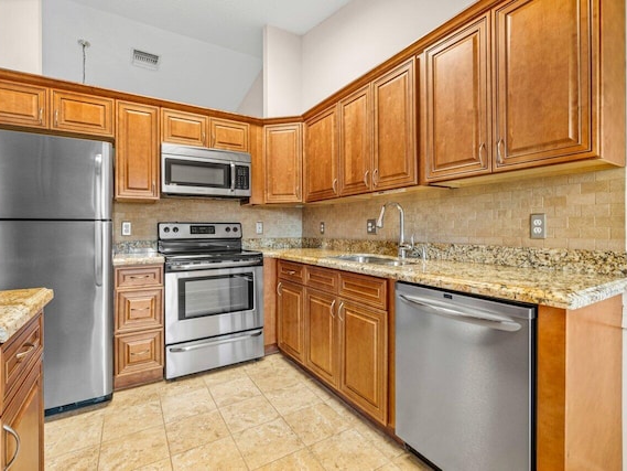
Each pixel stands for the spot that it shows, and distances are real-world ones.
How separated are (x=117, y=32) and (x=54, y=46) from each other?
0.66 m

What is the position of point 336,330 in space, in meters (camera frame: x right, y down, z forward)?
(0.15, 0.59, 2.11)

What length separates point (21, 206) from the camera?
191 cm

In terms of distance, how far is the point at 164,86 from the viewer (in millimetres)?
4066

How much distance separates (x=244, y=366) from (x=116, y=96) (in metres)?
2.28

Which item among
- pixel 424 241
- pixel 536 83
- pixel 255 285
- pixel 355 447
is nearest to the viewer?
pixel 536 83

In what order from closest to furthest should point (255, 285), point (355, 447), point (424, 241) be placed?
1. point (355, 447)
2. point (424, 241)
3. point (255, 285)

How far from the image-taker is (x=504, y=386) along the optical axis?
1.17 metres

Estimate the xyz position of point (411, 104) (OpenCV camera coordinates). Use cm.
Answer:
(58, -77, 196)

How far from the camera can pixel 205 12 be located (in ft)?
9.98

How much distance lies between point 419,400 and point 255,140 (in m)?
2.50

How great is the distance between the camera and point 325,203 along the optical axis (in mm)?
3117

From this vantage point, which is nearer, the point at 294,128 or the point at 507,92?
the point at 507,92

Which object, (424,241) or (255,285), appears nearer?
(424,241)

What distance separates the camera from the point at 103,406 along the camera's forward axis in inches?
85.1

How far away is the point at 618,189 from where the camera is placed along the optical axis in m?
1.38

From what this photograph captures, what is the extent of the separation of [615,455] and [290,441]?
55.8 inches

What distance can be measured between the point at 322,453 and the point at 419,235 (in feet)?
4.73

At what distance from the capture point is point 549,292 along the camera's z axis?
1.07m

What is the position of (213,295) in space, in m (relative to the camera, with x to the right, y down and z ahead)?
(-0.77, 0.46, 2.61)

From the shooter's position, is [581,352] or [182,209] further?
[182,209]

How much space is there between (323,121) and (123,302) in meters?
2.02

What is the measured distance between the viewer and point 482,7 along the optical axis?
1.58 m
